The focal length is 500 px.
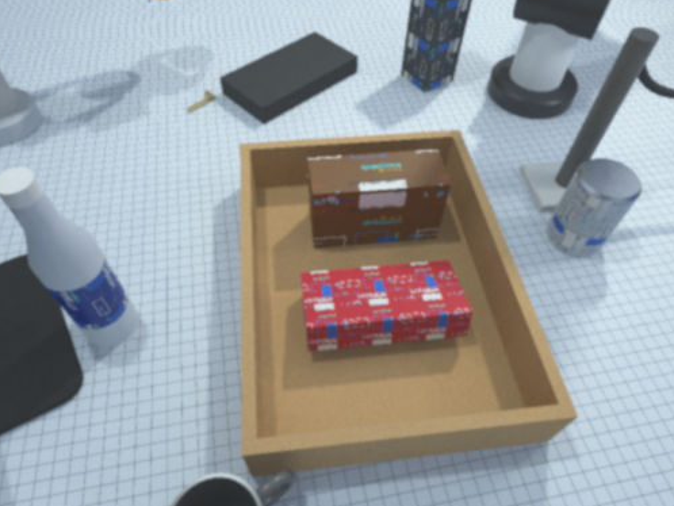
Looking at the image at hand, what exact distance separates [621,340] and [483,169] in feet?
0.99

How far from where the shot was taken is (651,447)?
1.666 ft

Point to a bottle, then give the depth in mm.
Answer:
(68,261), 448 mm

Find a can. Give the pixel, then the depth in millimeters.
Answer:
(593, 206), 582 millimeters

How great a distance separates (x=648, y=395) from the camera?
1.774 feet

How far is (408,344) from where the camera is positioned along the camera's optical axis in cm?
56.8

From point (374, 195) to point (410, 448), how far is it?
0.28m

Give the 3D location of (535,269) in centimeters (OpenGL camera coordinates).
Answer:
(25.4, -2.2, -63.9)

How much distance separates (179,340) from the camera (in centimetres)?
56.8

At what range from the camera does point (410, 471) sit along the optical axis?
0.49 metres

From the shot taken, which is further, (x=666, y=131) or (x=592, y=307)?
(x=666, y=131)

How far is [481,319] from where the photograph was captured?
0.59 meters

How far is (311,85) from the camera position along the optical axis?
827mm

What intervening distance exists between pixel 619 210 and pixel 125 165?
664 millimetres

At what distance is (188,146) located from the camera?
766 millimetres

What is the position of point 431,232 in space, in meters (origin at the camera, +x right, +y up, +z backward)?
(0.122, 0.027, -0.649)

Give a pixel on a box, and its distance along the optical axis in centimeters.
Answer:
[383,305], 53.8 centimeters

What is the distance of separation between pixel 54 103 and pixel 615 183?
84.2cm
